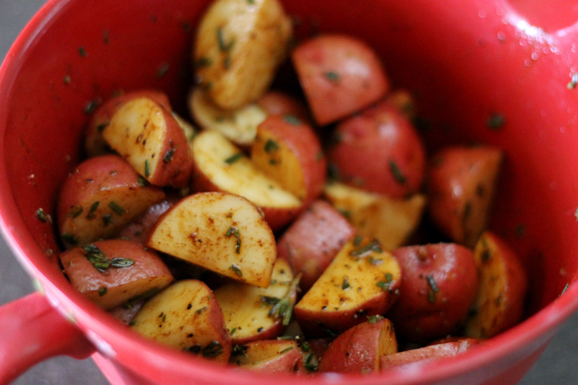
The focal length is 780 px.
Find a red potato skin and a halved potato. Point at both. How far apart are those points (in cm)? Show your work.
Red potato skin: pixel (418, 290), depth ≈ 30.4 cm
Halved potato: pixel (218, 236), depth ≈ 28.4 cm
Gap across the image ≈ 8.0 cm
Depth gap = 30.4 - 28.4 = 2.0 cm
Straight-line distance = √(gap across the image² + depth gap²) = √(8.0² + 2.0²) = 8.2 cm
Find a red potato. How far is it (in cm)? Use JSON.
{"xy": [114, 270], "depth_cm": 26.7}
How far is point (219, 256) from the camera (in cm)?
28.4
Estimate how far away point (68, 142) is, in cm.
31.0
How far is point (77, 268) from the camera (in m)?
0.264
